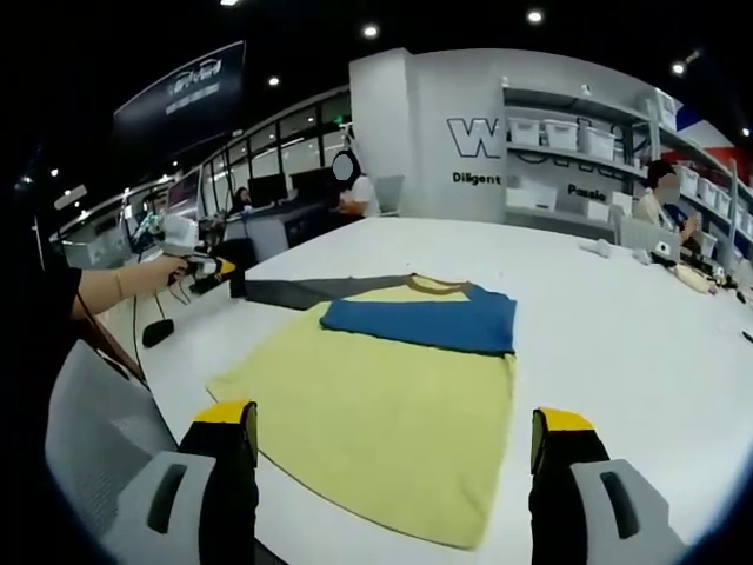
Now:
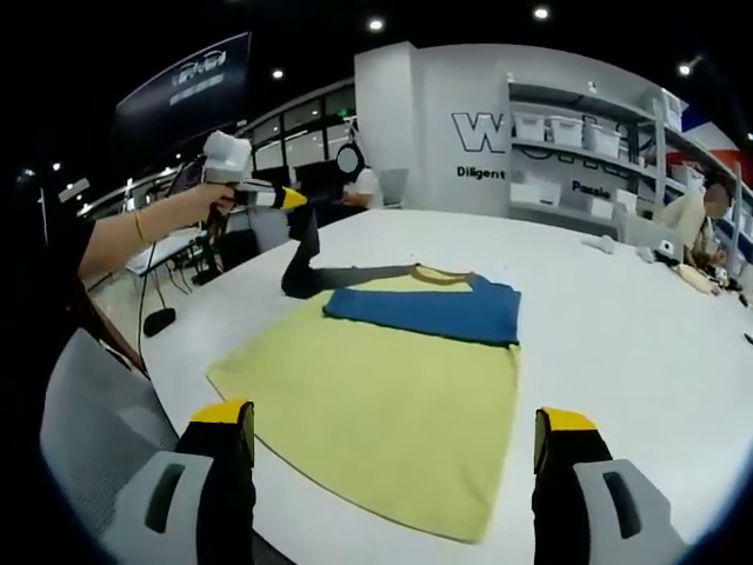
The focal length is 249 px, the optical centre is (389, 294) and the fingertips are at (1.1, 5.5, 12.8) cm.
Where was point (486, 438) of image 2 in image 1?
[482, 447]
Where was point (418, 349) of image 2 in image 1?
[414, 359]
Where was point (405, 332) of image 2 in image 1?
[401, 343]
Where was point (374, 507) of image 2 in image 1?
[373, 516]
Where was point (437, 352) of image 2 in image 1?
[433, 362]
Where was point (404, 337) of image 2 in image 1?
[401, 348]
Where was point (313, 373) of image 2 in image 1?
[312, 385]
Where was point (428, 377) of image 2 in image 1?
[424, 387]
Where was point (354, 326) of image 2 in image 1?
[351, 338]
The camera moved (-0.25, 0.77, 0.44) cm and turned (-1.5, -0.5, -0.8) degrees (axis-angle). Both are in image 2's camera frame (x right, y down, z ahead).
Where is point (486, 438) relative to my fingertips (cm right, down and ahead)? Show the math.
Match in image 1: (482, 447)
Lens distortion: too large to triangulate
Depth: about 18.9 cm
Right of the camera: about 8.9 cm
Down from the camera: about 13.3 cm
From the fingertips = (right, down, depth) - fingertips = (8.9, 13.3, 18.9) - (1.1, 5.5, 12.8) = (7.8, 7.8, 6.1) cm
Between the fingers? no
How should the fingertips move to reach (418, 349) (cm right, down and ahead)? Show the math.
Match in image 1: (414, 359)
Lens distortion: small
Without the rotation = (414, 359) rotated by (1.5, 0.5, 0.8) degrees = (415, 352)
Disparity in x = 415 - 418 = -3 px, too small to triangulate
Depth: about 30.9 cm
Right of the camera = (x - centre x) * depth / focal length = (418 - 389) * 30.9 / 249 = 3.6 cm
Down from the camera = (y - centre y) * depth / focal length = (349 - 294) * 30.9 / 249 = 6.8 cm
From the fingertips = (right, down, depth) - fingertips = (3.6, 6.8, 30.9) - (1.1, 5.5, 12.8) = (2.5, 1.3, 18.1) cm
Between the fingers? no
